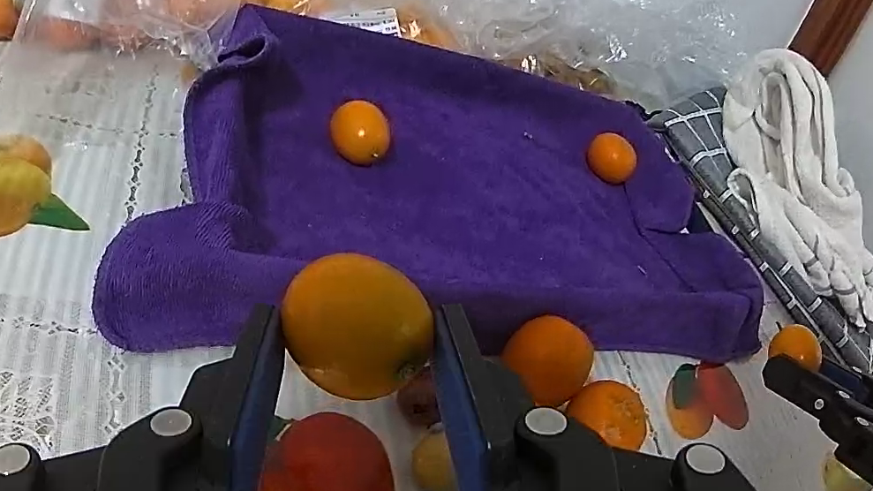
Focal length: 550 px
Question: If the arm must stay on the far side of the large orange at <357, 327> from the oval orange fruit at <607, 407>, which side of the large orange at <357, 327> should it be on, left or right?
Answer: left

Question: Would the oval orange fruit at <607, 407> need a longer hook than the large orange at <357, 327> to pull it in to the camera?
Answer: yes

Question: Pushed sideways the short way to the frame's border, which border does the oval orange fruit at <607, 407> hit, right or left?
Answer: right

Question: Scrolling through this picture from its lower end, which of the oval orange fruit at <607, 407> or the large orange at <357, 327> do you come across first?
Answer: the oval orange fruit

